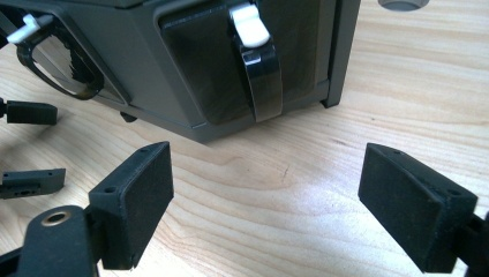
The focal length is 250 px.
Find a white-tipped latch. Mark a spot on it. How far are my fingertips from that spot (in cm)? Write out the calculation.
Where the fingertips would meet: pixel (263, 157), depth ≈ 11.2 cm
White-tipped latch: pixel (250, 22), depth ≈ 11.8 cm
Forward = object depth − fingertip depth = 11.8 − 11.2 = 0.6 cm
Right of the fingertips ≈ -0.6 cm
Down from the fingertips ≈ -6.3 cm
Total distance = √(forward² + right² + down²) = √(0.6² + (-0.6)² + (-6.3)²) = 6.4 cm
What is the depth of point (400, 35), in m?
0.250
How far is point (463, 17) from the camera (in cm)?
24.6
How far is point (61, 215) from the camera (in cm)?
6.3
